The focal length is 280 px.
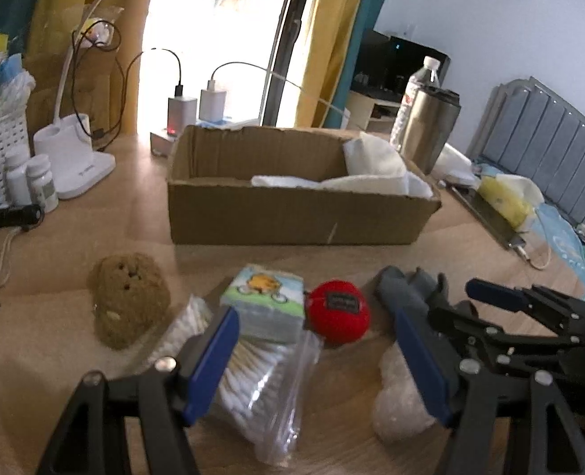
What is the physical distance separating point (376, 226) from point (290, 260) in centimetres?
9.0

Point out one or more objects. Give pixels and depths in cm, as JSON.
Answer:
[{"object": "brown plush", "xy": [131, 299], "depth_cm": 14.8}, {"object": "crumpled plastic wad", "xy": [399, 400], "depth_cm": 11.7}, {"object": "cardboard box", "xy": [299, 216], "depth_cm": 23.1}, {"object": "tissue pack", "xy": [267, 299], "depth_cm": 14.6}, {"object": "red ball", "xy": [338, 313], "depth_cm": 17.5}]

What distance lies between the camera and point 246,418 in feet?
0.373

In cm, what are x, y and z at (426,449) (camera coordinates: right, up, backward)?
(8.5, -14.1, -12.4)

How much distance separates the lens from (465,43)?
135.9 cm

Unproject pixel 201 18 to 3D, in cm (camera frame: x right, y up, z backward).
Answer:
(-43.2, 97.8, -88.9)

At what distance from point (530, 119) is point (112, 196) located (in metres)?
2.417

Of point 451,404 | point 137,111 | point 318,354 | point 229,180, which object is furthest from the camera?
point 137,111

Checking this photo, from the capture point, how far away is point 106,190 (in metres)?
0.270

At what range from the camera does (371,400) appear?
0.153m

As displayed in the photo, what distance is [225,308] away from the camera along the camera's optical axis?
0.108m

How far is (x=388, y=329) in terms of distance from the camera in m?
0.201

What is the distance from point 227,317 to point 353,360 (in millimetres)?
114

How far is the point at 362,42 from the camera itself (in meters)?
1.313

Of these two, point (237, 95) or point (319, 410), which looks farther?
point (237, 95)

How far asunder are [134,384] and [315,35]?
109.4 centimetres

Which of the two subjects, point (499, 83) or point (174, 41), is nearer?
point (174, 41)

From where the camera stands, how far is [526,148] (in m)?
1.458
